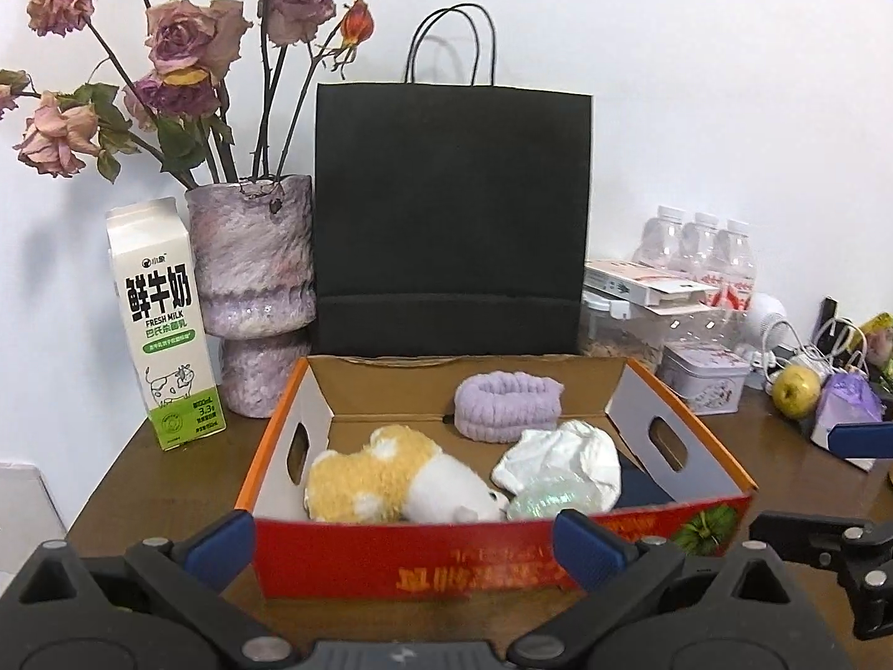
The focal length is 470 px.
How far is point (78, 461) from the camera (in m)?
0.62
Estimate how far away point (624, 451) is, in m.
0.41
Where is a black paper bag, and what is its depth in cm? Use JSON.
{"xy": [451, 220], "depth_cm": 39.5}
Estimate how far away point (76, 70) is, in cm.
36.2
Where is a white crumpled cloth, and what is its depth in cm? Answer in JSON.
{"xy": [563, 464], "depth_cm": 32.2}
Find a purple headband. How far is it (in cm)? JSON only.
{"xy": [507, 401], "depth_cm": 39.6}
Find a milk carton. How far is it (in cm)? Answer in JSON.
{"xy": [164, 326], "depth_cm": 37.2}
